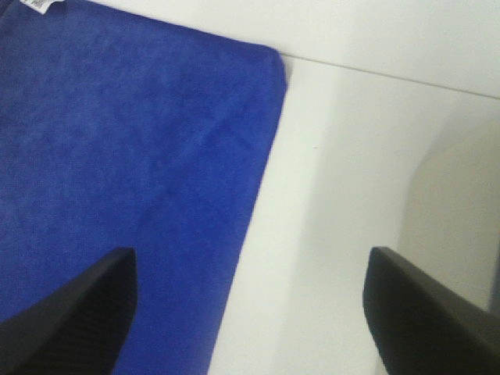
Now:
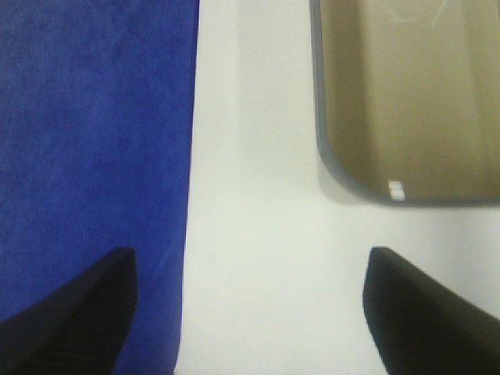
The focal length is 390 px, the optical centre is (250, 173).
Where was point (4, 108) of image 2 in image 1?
[4, 256]
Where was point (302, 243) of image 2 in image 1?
out of view
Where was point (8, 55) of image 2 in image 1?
[24, 188]
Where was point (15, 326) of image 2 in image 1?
on the gripper
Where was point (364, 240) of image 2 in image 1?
out of view
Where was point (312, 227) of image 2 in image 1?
out of view
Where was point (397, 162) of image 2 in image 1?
out of view
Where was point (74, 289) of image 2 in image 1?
on the gripper
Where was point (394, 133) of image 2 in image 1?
out of view
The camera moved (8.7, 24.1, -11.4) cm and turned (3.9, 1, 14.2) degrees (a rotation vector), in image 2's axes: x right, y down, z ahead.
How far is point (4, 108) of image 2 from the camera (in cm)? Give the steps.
Match in image 1: (4, 256)
Lens distortion: small
With the camera's turn undone = (4, 256) rotated by (-3.9, -1, -14.2) degrees = (21, 346)
Parallax in y = 346 − 108 = 238 px
Pixels from centre = 346 − 173 = 173 px
Depth = (focal length × move down − pixels from centre × move ahead) / parallax = (390 × 24.1 − 173 × (-11.4)) / 238 = (9399 − (-1972.2)) / 238 = 11371.2 / 238 = 47.8 cm
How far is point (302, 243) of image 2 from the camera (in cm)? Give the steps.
Match in image 1: out of view, so can't triangulate
Estimated depth ≈ 43.3 cm
